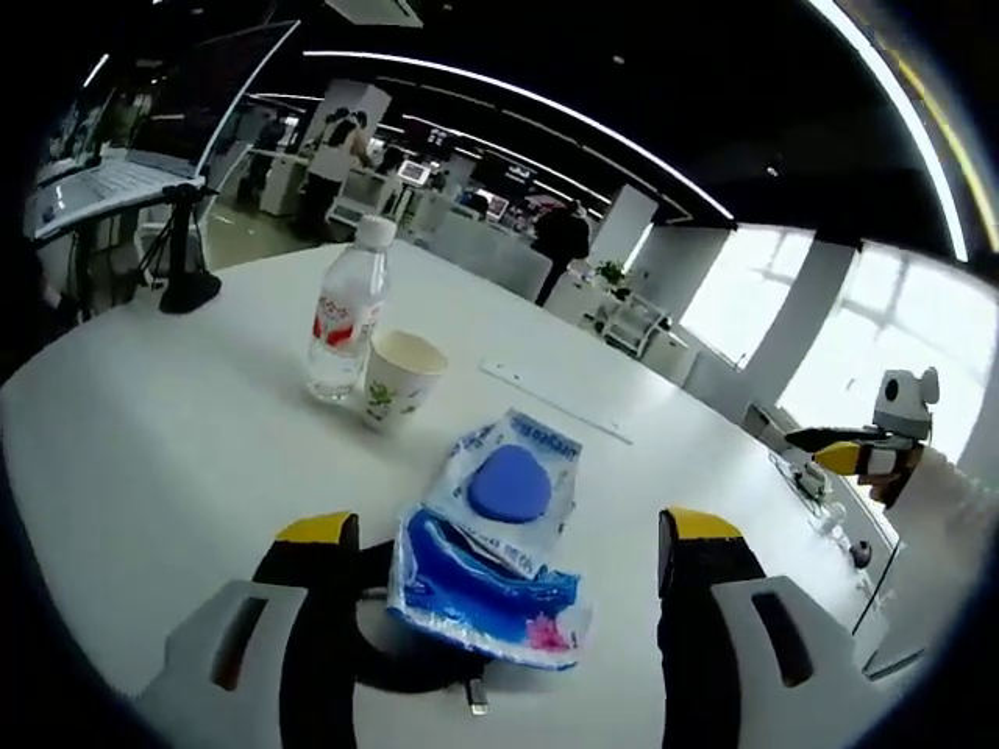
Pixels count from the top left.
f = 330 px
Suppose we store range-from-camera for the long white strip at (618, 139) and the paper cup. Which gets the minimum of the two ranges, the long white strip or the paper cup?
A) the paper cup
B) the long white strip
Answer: A) the paper cup
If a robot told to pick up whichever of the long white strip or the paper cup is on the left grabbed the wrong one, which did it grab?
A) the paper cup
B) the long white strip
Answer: B) the long white strip
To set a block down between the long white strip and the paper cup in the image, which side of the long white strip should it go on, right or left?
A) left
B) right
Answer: A) left
